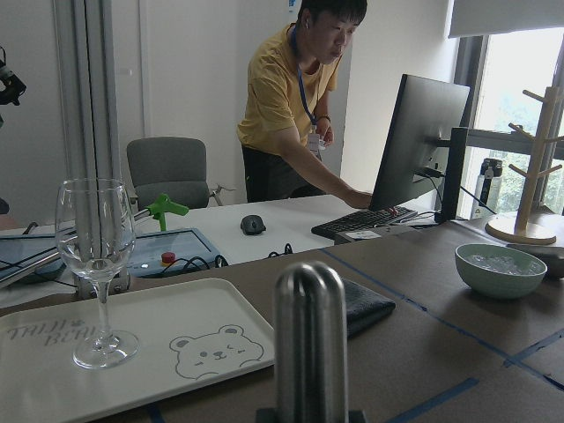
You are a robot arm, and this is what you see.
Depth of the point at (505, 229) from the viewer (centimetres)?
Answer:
97.6 cm.
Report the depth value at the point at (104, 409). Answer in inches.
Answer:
14.7 in.
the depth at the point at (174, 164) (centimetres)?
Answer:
237.4 cm.
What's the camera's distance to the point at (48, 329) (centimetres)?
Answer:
50.7 cm.
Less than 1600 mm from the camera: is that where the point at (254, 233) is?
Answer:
Yes.
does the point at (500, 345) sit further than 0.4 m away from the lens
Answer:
Yes.
